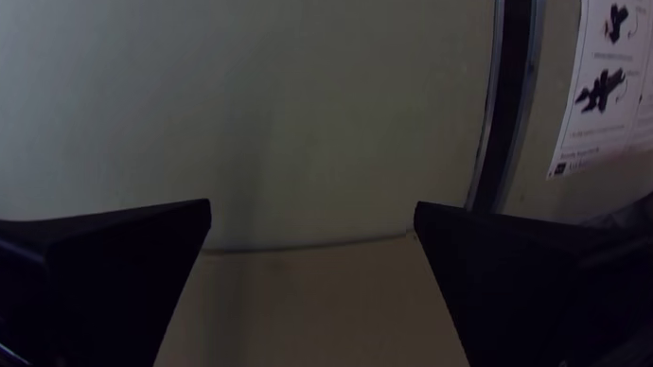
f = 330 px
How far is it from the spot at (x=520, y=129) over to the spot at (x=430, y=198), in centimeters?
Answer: 23.6 centimeters.
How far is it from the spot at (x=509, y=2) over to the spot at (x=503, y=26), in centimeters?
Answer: 4.7 centimeters.
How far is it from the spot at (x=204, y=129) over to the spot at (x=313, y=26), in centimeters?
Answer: 24.9 centimeters.
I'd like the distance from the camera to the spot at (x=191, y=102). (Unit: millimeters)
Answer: 492 millimeters.
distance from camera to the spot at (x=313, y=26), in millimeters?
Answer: 444 millimeters.
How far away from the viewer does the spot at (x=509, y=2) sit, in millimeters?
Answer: 431 millimeters.
